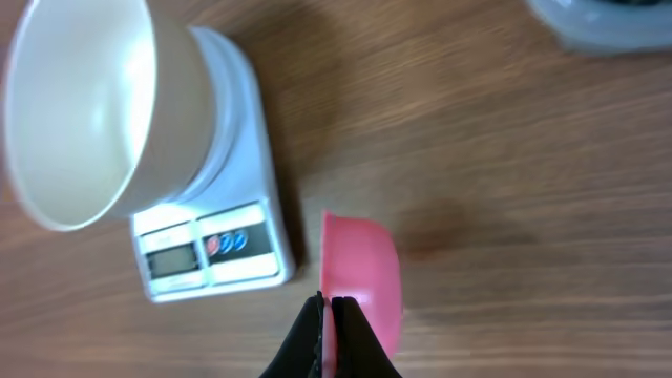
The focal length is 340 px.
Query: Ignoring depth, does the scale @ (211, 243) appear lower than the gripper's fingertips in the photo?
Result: No.
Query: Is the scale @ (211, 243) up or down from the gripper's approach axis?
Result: It's down.
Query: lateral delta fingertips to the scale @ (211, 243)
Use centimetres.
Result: Close to 9.5 centimetres left.
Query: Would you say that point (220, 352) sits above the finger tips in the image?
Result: No.
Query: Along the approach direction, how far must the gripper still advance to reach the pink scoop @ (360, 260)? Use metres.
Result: Something like 0.043 metres.
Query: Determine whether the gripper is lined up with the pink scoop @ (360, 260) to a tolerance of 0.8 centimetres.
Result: no
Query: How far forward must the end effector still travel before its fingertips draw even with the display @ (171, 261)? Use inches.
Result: It's 6.3 inches.
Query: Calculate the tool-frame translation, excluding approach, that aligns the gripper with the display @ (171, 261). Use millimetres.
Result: It's 136 millimetres left and 104 millimetres down.
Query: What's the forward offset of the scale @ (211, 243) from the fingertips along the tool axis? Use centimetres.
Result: It's 15.1 centimetres.
